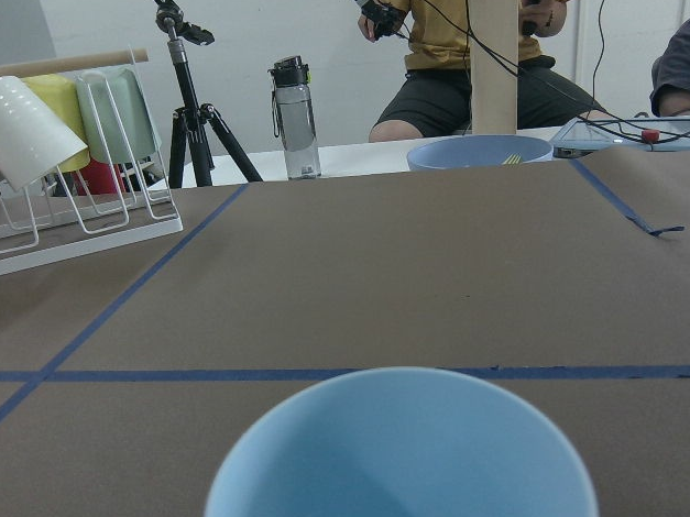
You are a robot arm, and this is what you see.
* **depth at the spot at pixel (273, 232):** 19.4 inches
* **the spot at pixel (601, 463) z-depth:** 8.1 inches
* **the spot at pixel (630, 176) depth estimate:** 20.4 inches
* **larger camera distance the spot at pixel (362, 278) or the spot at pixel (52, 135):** the spot at pixel (52, 135)
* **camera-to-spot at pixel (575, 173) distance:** 21.8 inches
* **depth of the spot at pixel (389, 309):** 13.3 inches
